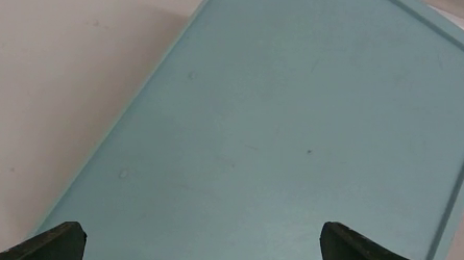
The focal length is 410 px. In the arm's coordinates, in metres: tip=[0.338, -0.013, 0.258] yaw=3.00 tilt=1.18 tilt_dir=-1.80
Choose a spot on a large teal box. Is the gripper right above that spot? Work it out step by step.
Large teal box: pixel (315, 98)
Going straight down, the gripper lands at: (180, 259)
Error right in the picture ≈ 0.090 m
Error up in the picture ≈ 0.112 m
Picture right, in the arm's axes = (cos(yaw), sin(yaw)) = (cos(3.00), sin(3.00)) = (-0.990, 0.141)
Picture up, in the arm's axes = (-sin(yaw), cos(yaw)) = (-0.141, -0.990)
Move = error right * picture right + error up * picture up = 0.090 * (-0.990, 0.141) + 0.112 * (-0.141, -0.990) = (-0.105, -0.098) m
Goal = tip + move = (0.338, -0.013) + (-0.105, -0.098) = (0.233, -0.111) m
Distance to move = sqrt((-0.105)^2 + (-0.098)^2) = 0.144 m
Lined up (within 0.02 m)? 0.144 >= 0.02, so no
